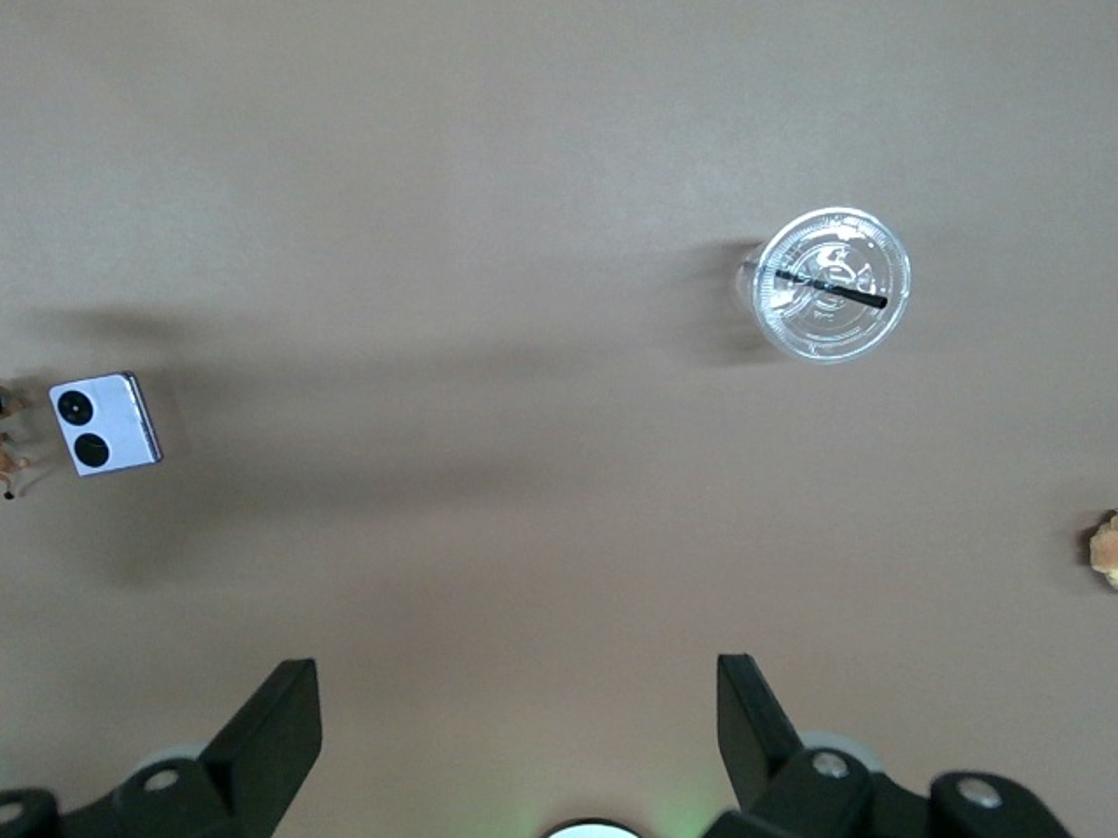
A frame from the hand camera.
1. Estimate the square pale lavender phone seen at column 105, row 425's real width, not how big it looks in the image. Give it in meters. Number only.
0.081
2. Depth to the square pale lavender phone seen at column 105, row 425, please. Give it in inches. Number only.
23.5
